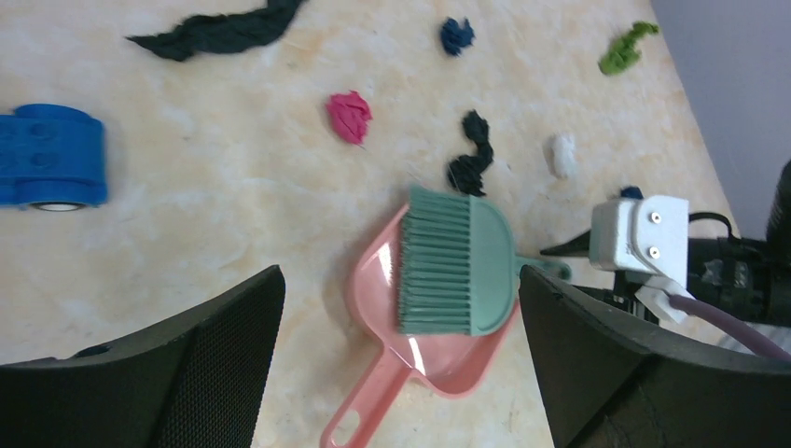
- If the image were flipped so that up becomes down, which side of the blue toy car seen at (51, 168) would the dustpan seen at (438, 359) be on, right or left?
- Right
- If pixel rows were numbered from the bottom of the photo upward, which of the blue toy car seen at (51, 168) or the dustpan seen at (438, 359) would sit on a higher-numbered row?
- The blue toy car
- If you moved straight from the lens to each object at the same pace, which trip, to the blue toy car seen at (51, 168) or the dustpan seen at (438, 359), would be quicker?
- The blue toy car
- Towing the blue toy car seen at (51, 168) and the dustpan seen at (438, 359) away from the lens together, is the blue toy car seen at (51, 168) the trailing one?
- Yes
- If the dustpan seen at (438, 359) tows the blue toy car seen at (51, 168) behind it, which way is the pair heading in the image, left or right?
- Right
